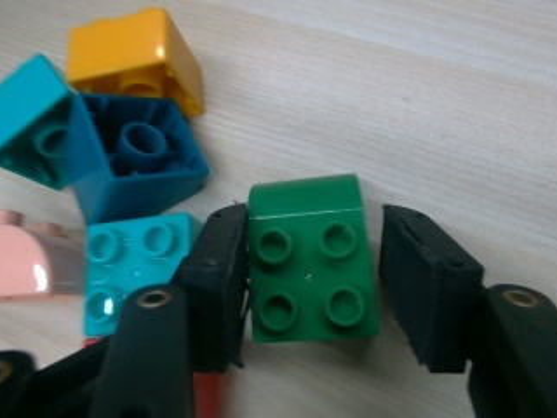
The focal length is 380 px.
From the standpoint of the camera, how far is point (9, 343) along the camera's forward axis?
0.415 ft

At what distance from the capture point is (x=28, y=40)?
0.159m

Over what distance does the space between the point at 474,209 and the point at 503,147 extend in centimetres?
2.3

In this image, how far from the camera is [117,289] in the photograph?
0.104 m

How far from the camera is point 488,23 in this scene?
12.9 cm

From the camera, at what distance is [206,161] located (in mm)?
132

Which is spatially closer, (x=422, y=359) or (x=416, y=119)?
(x=422, y=359)

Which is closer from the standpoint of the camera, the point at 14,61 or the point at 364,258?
the point at 364,258

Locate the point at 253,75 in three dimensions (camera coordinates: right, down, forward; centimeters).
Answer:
(-0.9, -4.9, 13.8)

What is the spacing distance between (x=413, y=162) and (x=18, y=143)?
0.121 m

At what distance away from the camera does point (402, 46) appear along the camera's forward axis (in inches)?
5.19

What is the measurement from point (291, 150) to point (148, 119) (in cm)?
4.8

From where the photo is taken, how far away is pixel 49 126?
0.376 ft

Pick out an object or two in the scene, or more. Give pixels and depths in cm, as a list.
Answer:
- green brick (310, 262): 8.7 cm

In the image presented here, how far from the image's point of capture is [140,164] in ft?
0.378

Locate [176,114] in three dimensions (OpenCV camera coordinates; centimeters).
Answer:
(-3.4, -3.2, 12.7)

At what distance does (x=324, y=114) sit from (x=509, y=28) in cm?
6.9

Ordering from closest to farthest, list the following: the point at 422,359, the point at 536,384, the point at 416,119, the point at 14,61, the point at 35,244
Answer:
1. the point at 536,384
2. the point at 422,359
3. the point at 35,244
4. the point at 416,119
5. the point at 14,61
